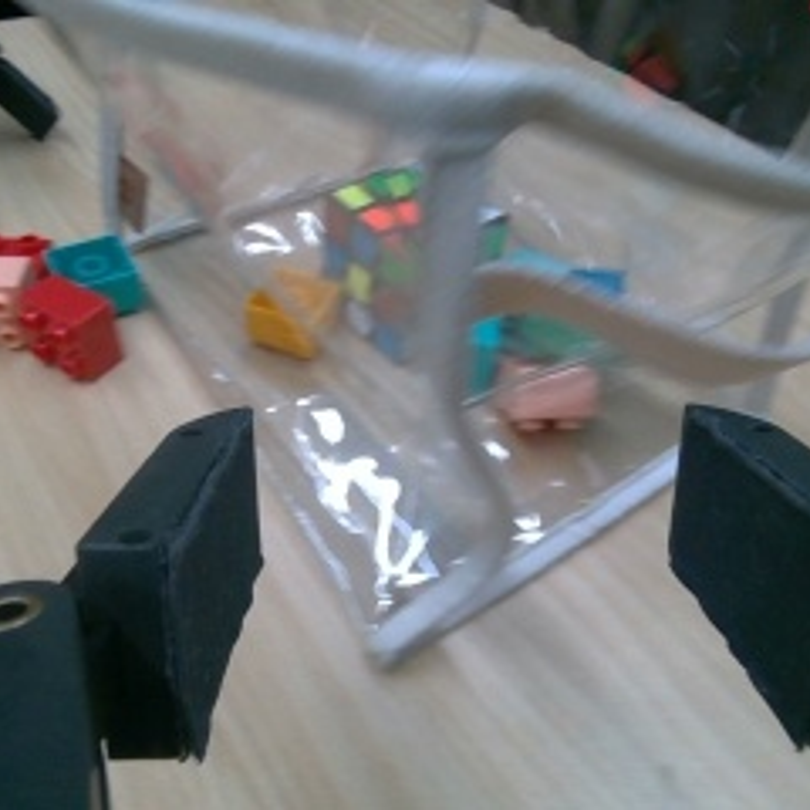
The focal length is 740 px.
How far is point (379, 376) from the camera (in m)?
0.32
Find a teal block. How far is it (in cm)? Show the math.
Location: (92, 261)
Opposite edges: (69, 244), (142, 293)
Span in the image = √((142 - 69)² + (293 - 244)²) = 88 px
Real span ≈ 4.0 cm
Distance = focal length × real span / span in the image = 740 × 4.0 / 88 = 33.6 cm
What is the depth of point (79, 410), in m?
0.29
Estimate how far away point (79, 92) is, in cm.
46.7
